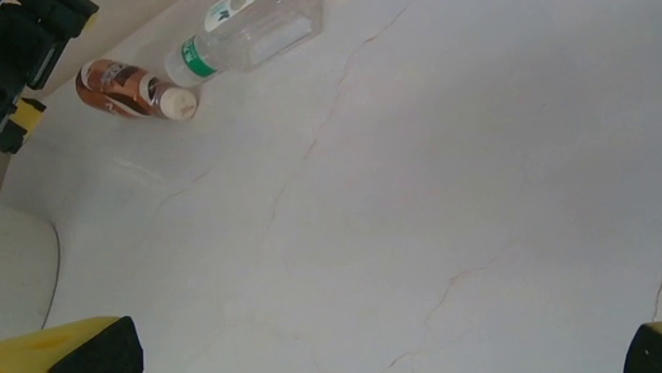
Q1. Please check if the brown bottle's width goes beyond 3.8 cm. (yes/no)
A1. Yes

